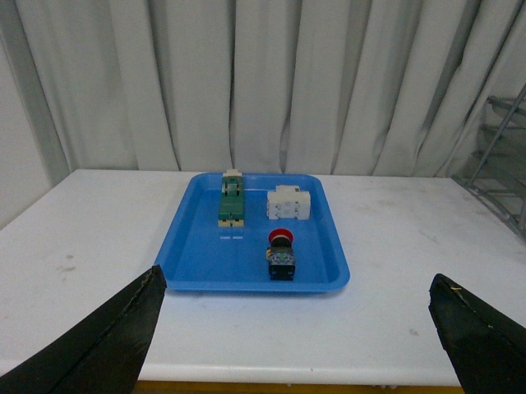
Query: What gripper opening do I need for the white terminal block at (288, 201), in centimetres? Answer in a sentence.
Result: The white terminal block at (288, 201) measures 7.6 centimetres across.
